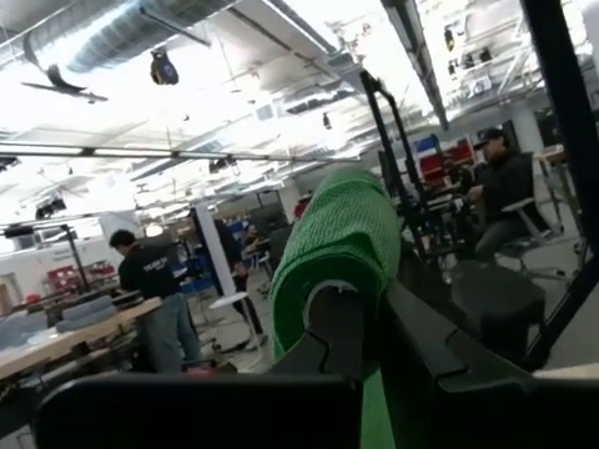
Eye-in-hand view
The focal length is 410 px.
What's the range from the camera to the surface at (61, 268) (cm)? Close to 469.3 centimetres.
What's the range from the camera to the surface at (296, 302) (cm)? Close to 10.6 centimetres.
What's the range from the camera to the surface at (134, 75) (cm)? Close to 374.9 centimetres.
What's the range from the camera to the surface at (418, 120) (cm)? Close to 477.8 centimetres.
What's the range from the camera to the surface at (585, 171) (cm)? Close to 47.2 centimetres.
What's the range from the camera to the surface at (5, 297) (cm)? Close to 433.6 centimetres.
